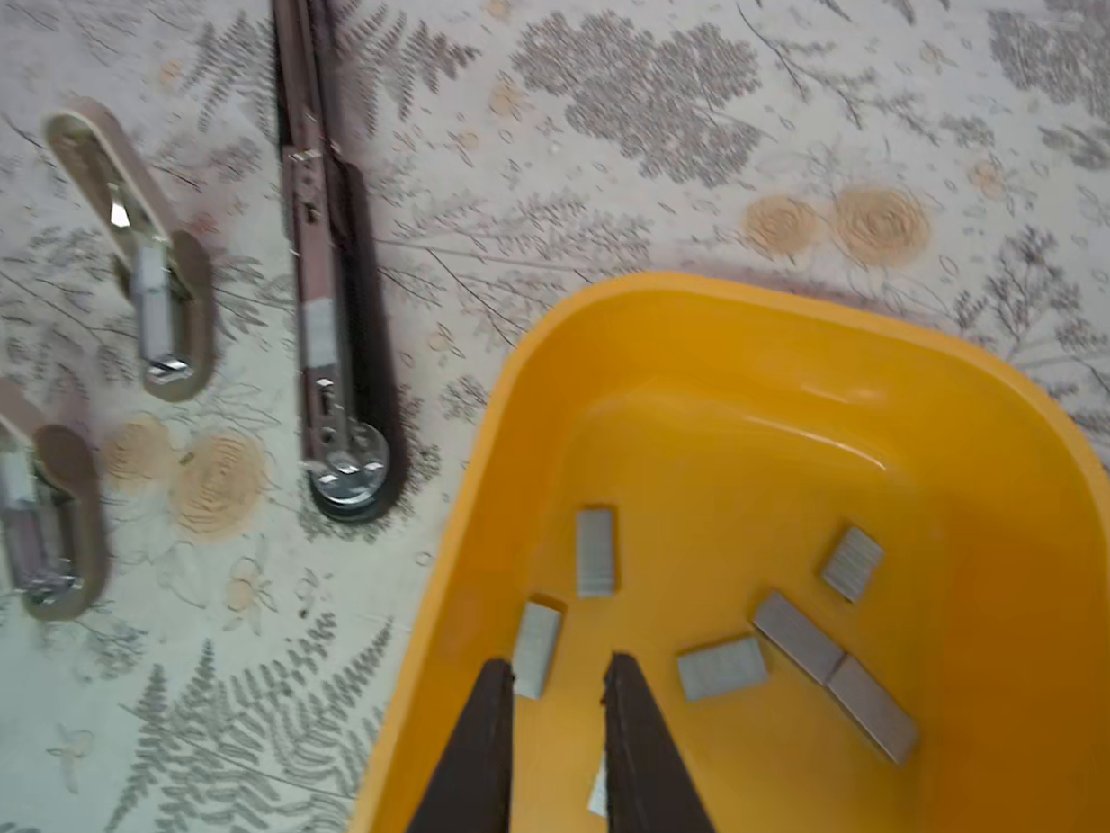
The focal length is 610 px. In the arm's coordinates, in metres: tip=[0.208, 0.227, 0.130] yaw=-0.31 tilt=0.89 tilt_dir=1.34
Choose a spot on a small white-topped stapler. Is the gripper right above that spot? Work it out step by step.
Small white-topped stapler: pixel (33, 461)
Where the gripper would land: (587, 660)
Error right in the picture: about -0.203 m
Error up in the picture: about 0.062 m
Picture right, in the arm's axes = (cos(yaw), sin(yaw)) = (cos(-0.31), sin(-0.31)) = (0.952, -0.305)
Picture up, in the arm's axes = (-sin(yaw), cos(yaw)) = (0.305, 0.952)
Move = error right * picture right + error up * picture up = -0.203 * (0.952, -0.305) + 0.062 * (0.305, 0.952) = (-0.174, 0.121) m
Goal = tip + move = (0.208, 0.227) + (-0.174, 0.121) = (0.034, 0.348) m
Length of the move = sqrt((-0.174)^2 + 0.121^2) = 0.212 m
Lined up (within 0.02 m)? 0.212 >= 0.02, so no
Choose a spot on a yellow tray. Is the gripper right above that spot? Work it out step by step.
Yellow tray: pixel (741, 413)
Where the gripper would land: (587, 660)
Error right in the picture: about 0.058 m
Error up in the picture: about 0.076 m
Picture right, in the arm's axes = (cos(yaw), sin(yaw)) = (cos(-0.31), sin(-0.31)) = (0.952, -0.305)
Picture up, in the arm's axes = (-sin(yaw), cos(yaw)) = (0.305, 0.952)
Move = error right * picture right + error up * picture up = 0.058 * (0.952, -0.305) + 0.076 * (0.305, 0.952) = (0.078, 0.055) m
Goal = tip + move = (0.208, 0.227) + (0.078, 0.055) = (0.286, 0.282) m
Length of the move = sqrt(0.078^2 + 0.055^2) = 0.095 m
Lined up (within 0.02 m)? 0.095 >= 0.02, so no
